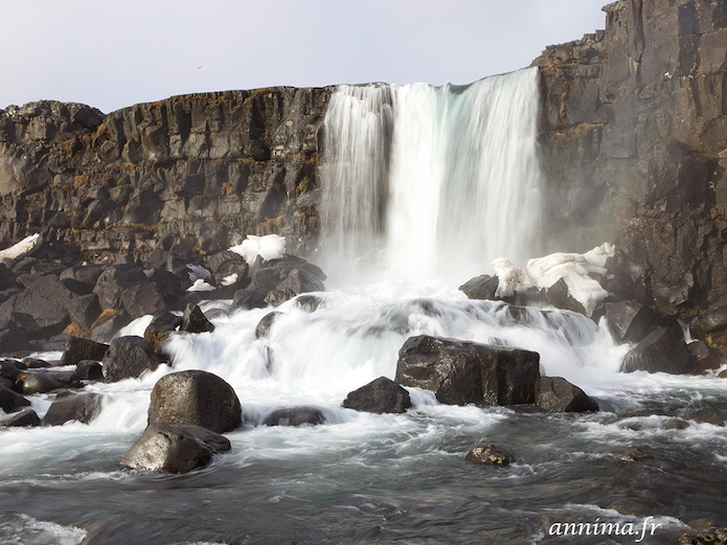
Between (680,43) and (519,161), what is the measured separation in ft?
20.6

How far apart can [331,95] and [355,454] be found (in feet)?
68.4

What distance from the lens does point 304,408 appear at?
1171 cm

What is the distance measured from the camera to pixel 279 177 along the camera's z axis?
28492mm

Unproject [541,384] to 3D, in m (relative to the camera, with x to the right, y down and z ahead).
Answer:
(3.50, 2.20, 12.55)

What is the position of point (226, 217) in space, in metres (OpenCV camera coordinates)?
(-6.25, -2.53, 29.34)

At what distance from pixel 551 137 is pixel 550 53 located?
7488 mm

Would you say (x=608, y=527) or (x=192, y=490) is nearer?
(x=608, y=527)

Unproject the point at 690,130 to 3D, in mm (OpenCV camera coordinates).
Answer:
(9850, -4281, 19084)

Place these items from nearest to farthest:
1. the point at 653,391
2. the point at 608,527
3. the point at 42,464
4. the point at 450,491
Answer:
1. the point at 608,527
2. the point at 450,491
3. the point at 42,464
4. the point at 653,391

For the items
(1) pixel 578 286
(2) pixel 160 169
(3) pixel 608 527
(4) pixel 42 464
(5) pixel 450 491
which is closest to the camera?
(3) pixel 608 527

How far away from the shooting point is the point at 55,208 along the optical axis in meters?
33.0

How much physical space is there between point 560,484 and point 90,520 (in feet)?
18.1

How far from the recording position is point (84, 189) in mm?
32421

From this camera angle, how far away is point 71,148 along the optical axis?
109 feet

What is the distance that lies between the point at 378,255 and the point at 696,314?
41.5 feet

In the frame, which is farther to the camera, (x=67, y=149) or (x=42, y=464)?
(x=67, y=149)

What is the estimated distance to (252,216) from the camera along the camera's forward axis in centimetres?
2874

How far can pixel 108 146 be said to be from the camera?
32.2 m

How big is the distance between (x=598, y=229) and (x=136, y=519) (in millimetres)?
18204

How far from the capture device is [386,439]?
10356 mm

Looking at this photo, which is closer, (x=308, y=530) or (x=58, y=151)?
(x=308, y=530)

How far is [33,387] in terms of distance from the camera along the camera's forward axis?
46.0 ft
